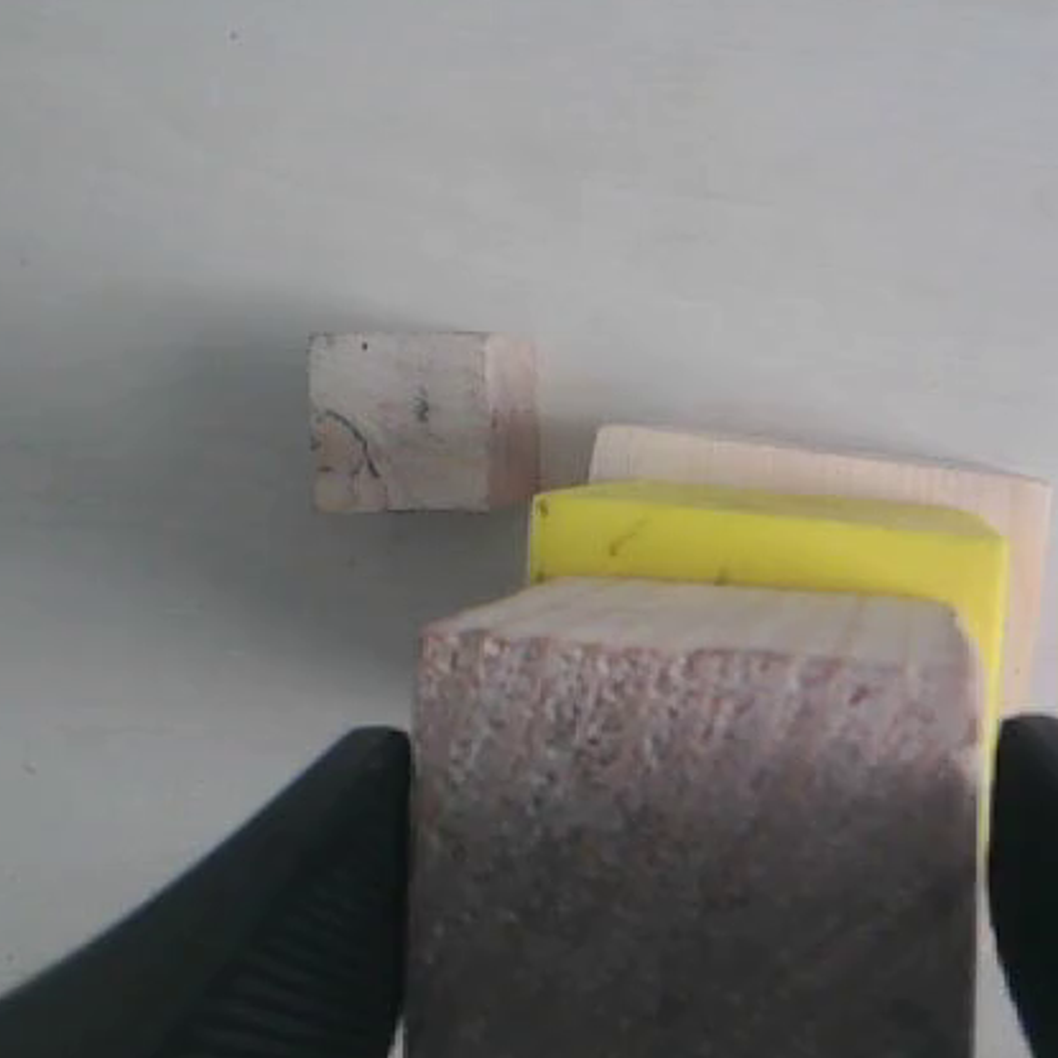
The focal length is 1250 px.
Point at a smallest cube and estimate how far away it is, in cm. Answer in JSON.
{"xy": [424, 424], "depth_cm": 27.3}
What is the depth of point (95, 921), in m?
0.332
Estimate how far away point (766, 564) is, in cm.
15.8
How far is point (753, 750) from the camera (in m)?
0.105
